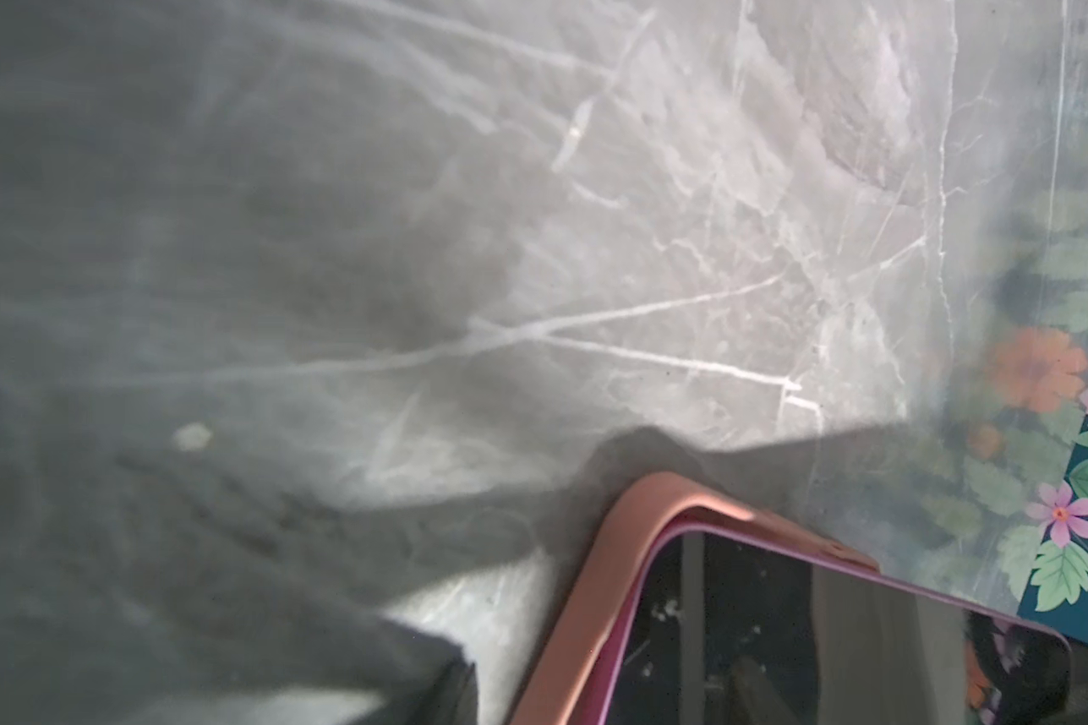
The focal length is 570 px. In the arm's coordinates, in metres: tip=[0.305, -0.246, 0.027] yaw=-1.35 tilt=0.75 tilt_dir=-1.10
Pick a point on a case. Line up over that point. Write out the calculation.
Case: at (588, 619)
Where the gripper would land: (599, 696)
Gap right in the picture ≈ 0.004 m
Gap up in the picture ≈ 0.008 m
Picture right, in the arm's axes = (cos(yaw), sin(yaw)) = (cos(-1.35), sin(-1.35)) = (0.219, -0.976)
Picture up, in the arm's axes = (-sin(yaw), cos(yaw)) = (0.976, 0.219)
Move = gap right · picture right + gap up · picture up = 0.004 · (0.219, -0.976) + 0.008 · (0.976, 0.219) = (0.009, -0.002) m
Goal = tip + move = (0.305, -0.246) + (0.009, -0.002) = (0.314, -0.248) m
Distance to move = √(0.009² + (-0.002)²) = 0.009 m
Already lined up (within 0.02 m)? 0.009 < 0.02, so yes
